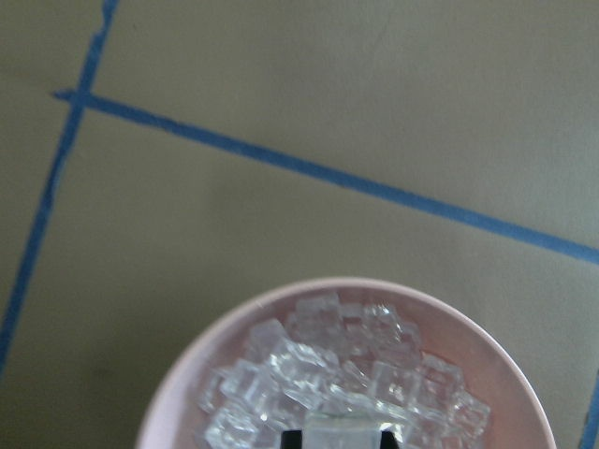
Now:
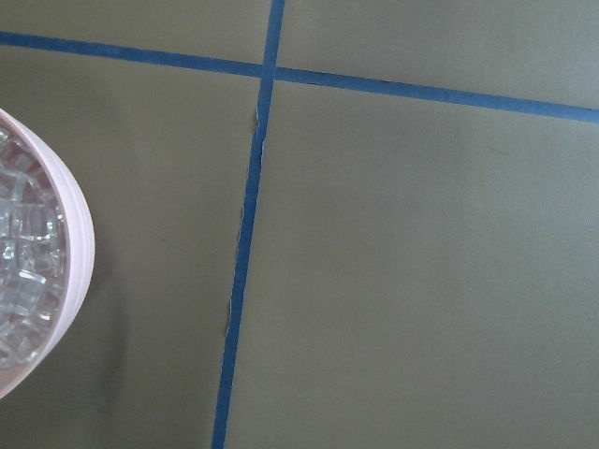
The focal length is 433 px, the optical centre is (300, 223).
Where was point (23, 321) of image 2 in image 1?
out of view
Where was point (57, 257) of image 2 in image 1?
out of view
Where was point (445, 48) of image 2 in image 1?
out of view
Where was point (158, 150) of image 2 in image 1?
[511, 336]
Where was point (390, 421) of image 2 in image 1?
out of view
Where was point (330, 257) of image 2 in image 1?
out of view
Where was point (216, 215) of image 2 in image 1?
[562, 417]
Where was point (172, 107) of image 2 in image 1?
[532, 291]
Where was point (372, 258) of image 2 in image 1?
out of view
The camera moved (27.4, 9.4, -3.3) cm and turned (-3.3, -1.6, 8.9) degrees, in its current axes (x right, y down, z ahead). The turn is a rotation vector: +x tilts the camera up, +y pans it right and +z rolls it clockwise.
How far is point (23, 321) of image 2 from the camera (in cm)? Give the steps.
Same point in image 1: out of view, so can't triangulate
Depth ≈ 27.4 cm
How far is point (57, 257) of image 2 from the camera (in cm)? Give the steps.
Same point in image 1: out of view, so can't triangulate
Depth ≈ 28.2 cm
